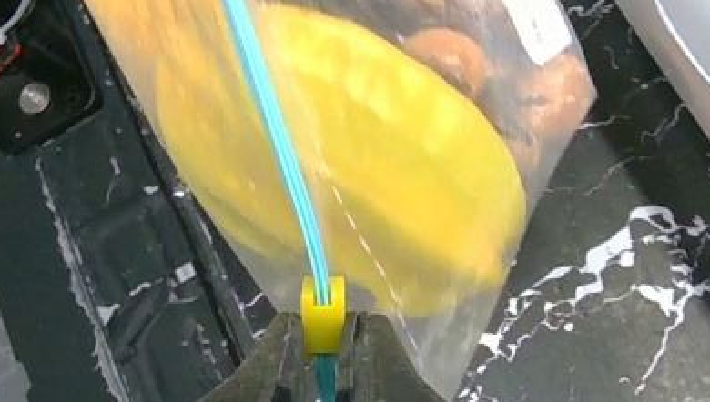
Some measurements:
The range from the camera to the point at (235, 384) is 103 mm.
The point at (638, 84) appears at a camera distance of 398 mm.
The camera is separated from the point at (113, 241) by 450 mm.
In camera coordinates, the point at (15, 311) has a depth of 453 mm.
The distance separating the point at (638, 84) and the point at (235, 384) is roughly 345 mm.
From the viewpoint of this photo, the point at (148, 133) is 473 mm away.
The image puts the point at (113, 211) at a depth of 454 mm.
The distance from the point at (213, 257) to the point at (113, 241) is 62 mm.
